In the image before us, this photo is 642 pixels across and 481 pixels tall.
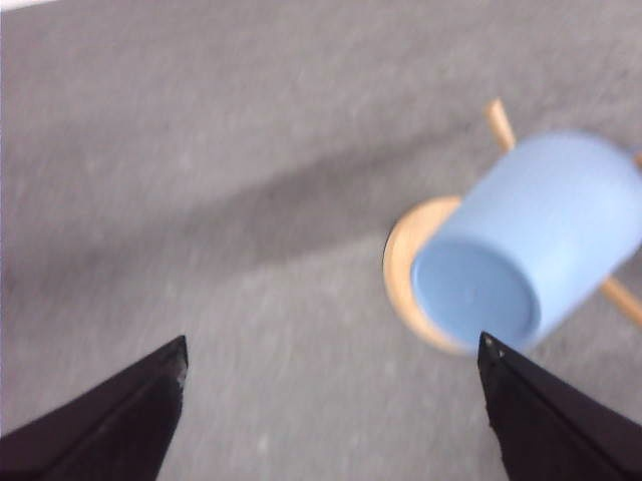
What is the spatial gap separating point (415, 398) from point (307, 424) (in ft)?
0.32

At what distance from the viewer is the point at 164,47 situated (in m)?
0.47

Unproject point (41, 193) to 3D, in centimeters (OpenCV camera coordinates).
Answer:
(-26.4, -4.2, 41.5)

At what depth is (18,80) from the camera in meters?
0.44

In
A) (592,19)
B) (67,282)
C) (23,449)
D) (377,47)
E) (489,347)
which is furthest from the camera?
(592,19)

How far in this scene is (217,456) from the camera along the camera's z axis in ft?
1.23

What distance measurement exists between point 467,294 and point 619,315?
36.4 centimetres

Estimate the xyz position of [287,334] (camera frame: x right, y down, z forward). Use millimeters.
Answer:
(-42, 85, 409)

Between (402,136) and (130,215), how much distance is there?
0.923 ft

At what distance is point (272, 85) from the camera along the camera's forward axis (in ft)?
1.57

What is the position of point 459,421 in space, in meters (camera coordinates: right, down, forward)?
(0.112, 0.162, 0.408)

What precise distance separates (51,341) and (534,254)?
0.38 metres

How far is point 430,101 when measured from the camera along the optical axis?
0.50 metres

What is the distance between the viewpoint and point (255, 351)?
401 mm

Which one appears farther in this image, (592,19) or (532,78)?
(592,19)

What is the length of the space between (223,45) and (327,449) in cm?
41.2

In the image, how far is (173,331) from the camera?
15.61 inches

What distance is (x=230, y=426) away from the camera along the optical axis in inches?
15.02

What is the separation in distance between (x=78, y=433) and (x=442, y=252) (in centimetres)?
14.0

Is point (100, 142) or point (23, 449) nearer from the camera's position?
point (23, 449)

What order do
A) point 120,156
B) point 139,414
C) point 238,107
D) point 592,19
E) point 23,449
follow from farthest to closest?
point 592,19 → point 238,107 → point 120,156 → point 139,414 → point 23,449

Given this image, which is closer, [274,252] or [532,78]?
[274,252]

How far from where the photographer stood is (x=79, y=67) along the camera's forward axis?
1.495ft
